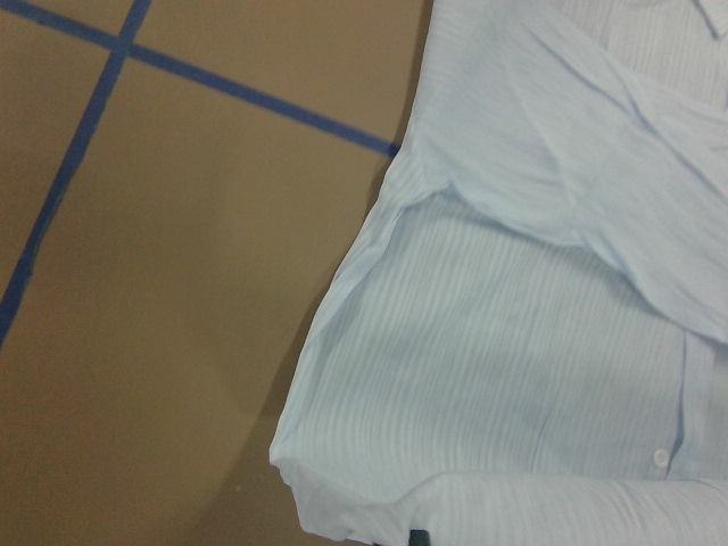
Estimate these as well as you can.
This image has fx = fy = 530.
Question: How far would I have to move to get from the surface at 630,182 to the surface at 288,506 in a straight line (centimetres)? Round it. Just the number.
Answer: 32

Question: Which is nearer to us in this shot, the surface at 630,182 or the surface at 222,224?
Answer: surface at 222,224

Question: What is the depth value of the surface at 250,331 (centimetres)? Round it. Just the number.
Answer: 32

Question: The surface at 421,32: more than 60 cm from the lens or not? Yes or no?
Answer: no

